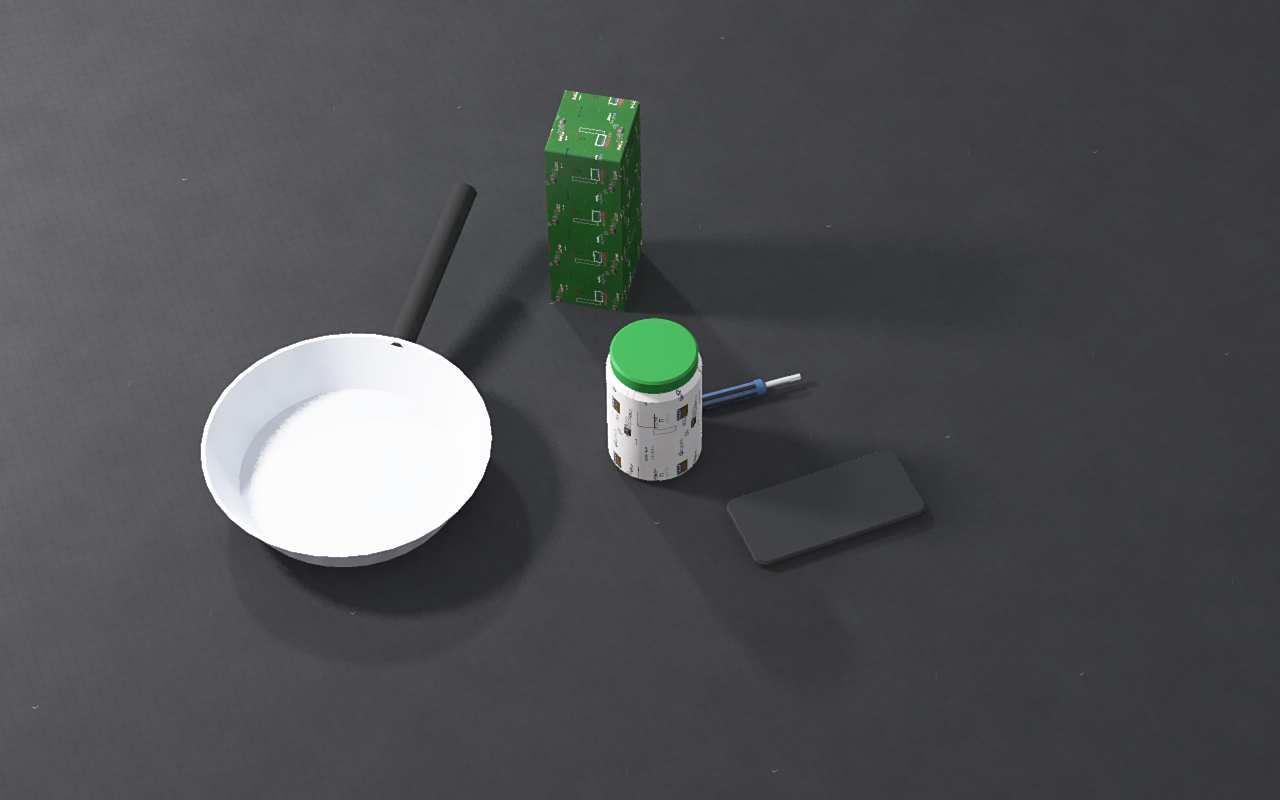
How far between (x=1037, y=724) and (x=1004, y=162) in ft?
2.033

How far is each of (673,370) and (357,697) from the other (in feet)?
1.196

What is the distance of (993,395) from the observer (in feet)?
8.976

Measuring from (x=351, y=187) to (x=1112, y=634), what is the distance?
816mm

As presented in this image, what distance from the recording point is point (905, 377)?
108.27 inches

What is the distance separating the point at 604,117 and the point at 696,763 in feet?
1.847

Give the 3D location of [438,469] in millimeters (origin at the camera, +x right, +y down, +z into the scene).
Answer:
(-169, 58, 2684)

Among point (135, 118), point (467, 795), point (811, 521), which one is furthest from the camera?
point (135, 118)

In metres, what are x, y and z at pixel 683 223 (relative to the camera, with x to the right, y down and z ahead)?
(0.039, -0.158, 2.871)

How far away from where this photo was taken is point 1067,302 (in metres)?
2.805

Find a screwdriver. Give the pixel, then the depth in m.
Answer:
[741,392], 2.725 m

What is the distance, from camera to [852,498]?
265.4cm

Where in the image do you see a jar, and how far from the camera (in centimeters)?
(654,399), 259.4 centimeters

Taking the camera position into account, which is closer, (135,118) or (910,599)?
(910,599)

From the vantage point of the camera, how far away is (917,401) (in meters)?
2.732

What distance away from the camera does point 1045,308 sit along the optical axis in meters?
2.800

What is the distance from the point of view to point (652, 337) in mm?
2614

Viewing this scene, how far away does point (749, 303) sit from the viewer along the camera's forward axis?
9.211ft

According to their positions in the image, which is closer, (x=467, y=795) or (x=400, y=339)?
(x=467, y=795)
